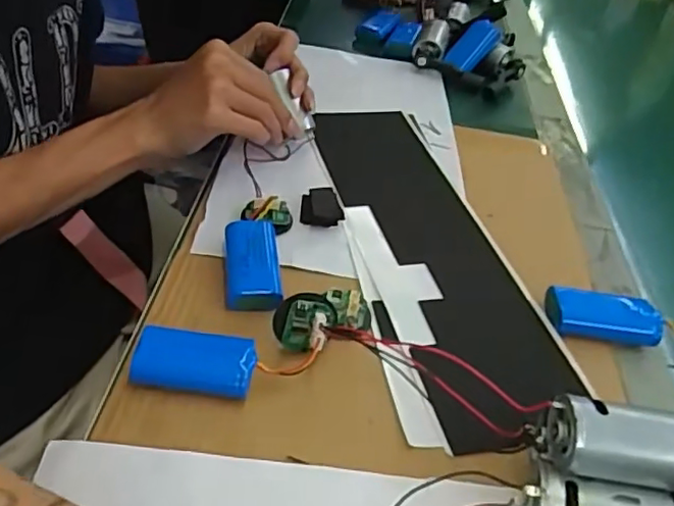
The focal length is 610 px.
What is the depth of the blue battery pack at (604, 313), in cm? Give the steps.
Endpoints: (544, 308), (664, 328)
Actual size: about 8.2 cm
Apparent size = sqrt((664 - 544)^2 + (328 - 308)^2) = 122 px
Distance = focal length * actual size / apparent size = 610 * 8.2 / 122 = 41.0 cm
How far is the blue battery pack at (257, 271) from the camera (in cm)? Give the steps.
Endpoints: (251, 220), (255, 311)
Actual size: about 6.2 cm
Apparent size = sqrt((255 - 251)^2 + (311 - 220)^2) = 91 px
Distance = focal length * actual size / apparent size = 610 * 6.2 / 91 = 41.6 cm
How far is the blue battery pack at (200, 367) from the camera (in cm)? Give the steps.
Endpoints: (131, 354), (253, 371)
Actual size: about 7.1 cm
Apparent size = sqrt((253 - 131)^2 + (371 - 354)^2) = 123 px
Distance = focal length * actual size / apparent size = 610 * 7.1 / 123 = 35.2 cm
